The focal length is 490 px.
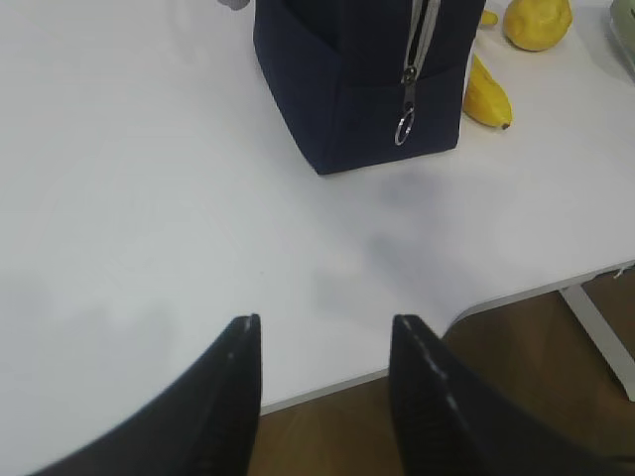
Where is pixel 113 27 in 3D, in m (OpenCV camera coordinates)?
(-0.230, -0.220, 0.556)

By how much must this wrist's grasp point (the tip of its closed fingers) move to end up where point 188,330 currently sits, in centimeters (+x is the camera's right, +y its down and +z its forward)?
(-9.2, 4.4, 21.8)

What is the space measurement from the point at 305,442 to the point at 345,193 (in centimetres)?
69.8

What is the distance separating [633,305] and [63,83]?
1204 mm

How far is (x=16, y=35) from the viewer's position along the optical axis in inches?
21.05

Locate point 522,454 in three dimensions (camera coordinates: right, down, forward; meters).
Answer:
(0.027, 0.031, 0.065)

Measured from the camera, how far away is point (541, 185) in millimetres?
442

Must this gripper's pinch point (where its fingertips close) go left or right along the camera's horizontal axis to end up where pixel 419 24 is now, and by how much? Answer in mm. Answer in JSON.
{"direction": "right", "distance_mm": 68}

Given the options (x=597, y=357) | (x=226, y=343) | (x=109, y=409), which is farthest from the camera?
(x=597, y=357)

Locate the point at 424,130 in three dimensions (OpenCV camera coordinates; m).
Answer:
(0.092, -0.079, 0.424)

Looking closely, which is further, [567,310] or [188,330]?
[567,310]

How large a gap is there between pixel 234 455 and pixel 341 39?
0.304m

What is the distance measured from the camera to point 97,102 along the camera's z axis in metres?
0.476

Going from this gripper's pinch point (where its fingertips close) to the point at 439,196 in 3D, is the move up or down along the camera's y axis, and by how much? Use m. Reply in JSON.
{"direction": "up", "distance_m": 0.054}

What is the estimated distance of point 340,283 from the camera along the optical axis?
1.209 feet

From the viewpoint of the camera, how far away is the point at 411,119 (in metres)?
0.407

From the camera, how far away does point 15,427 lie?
0.294 m

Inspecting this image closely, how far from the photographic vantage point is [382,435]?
3.184 feet

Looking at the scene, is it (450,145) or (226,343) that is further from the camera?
(450,145)

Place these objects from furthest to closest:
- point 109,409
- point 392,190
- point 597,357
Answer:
point 597,357
point 392,190
point 109,409

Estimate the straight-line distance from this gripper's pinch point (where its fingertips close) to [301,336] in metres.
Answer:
0.225

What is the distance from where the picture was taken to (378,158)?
43.5cm

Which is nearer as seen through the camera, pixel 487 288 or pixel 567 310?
pixel 487 288

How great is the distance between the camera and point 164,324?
34.0cm

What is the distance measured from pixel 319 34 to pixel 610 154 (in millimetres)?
309

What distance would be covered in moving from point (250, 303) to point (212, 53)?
0.312 metres

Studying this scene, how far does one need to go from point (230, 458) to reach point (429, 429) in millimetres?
35
